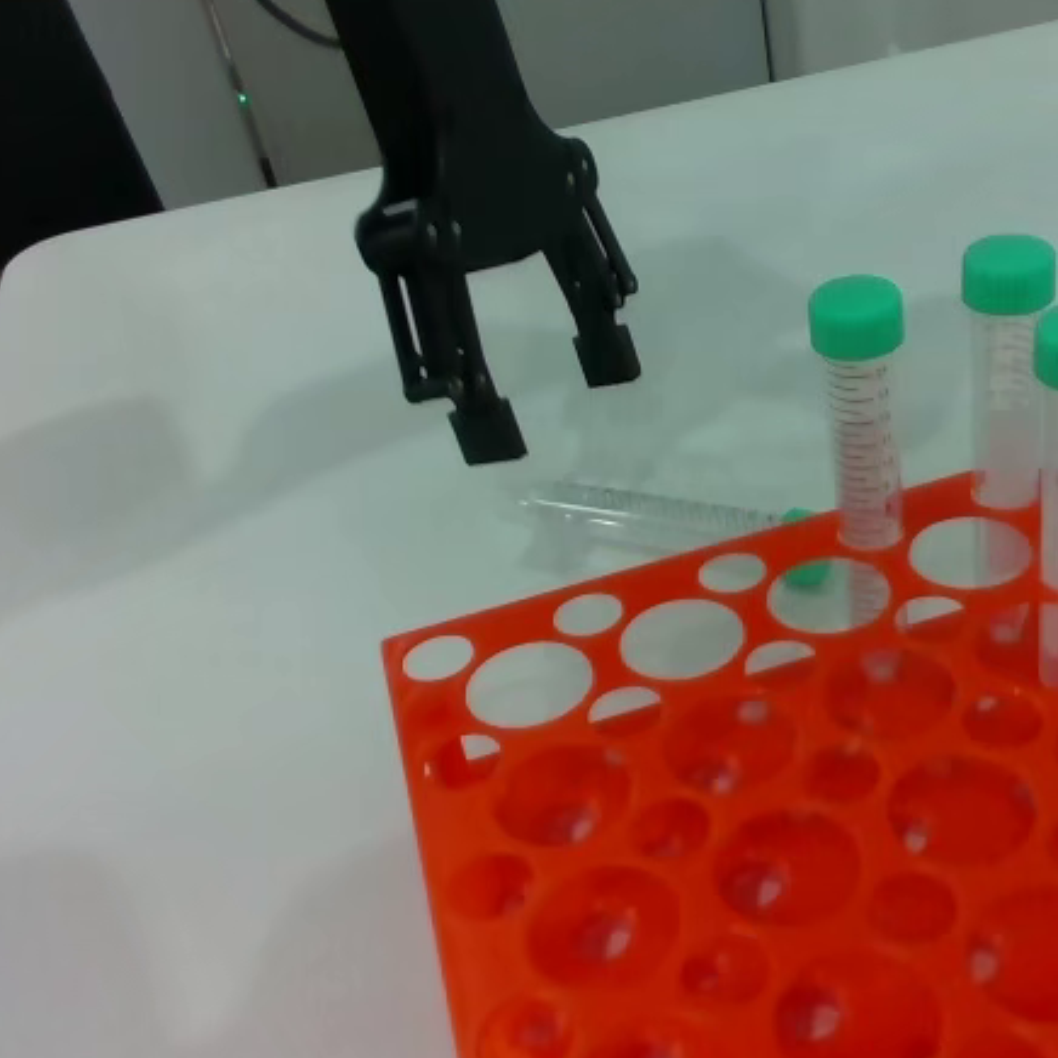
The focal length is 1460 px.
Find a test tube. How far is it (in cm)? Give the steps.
Location: (1005, 270)
Opposite edges: (1009, 236), (1009, 508)
Span in the image = 508 - 236 = 272 px
Real span ~ 6.7 cm
Distance = focal length * real span / span in the image = 1460 * 6.7 / 272 = 36.0 cm
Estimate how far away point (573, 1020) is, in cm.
26.9
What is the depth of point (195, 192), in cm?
199.0
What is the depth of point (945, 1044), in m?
0.255
